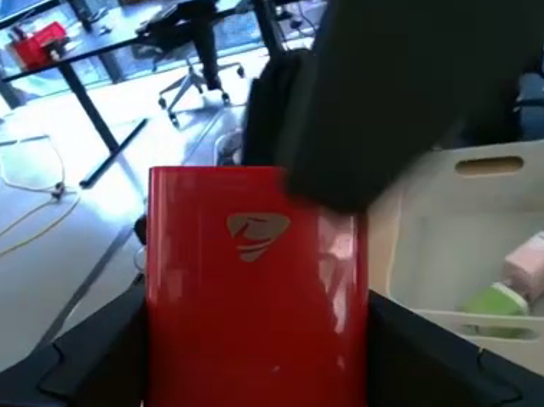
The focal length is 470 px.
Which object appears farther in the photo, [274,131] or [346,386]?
[274,131]

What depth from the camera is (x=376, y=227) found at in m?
0.547

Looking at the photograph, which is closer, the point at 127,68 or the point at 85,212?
the point at 85,212

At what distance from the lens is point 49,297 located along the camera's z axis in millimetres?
2066

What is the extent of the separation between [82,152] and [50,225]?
0.837m

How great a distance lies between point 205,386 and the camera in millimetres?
90

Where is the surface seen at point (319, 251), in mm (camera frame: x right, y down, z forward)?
(9, 9, 93)

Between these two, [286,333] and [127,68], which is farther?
[127,68]

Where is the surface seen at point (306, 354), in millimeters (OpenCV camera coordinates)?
(7, 30, 91)

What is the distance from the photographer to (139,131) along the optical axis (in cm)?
328.0

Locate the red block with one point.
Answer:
(260,308)

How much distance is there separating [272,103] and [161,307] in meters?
0.088

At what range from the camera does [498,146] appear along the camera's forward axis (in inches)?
18.58

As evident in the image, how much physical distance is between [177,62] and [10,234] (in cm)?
185.7

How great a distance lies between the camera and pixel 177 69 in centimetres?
366.8

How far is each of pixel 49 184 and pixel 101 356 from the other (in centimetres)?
332.6

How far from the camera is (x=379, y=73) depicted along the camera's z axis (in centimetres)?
6.4

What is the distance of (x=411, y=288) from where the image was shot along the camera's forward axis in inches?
18.39
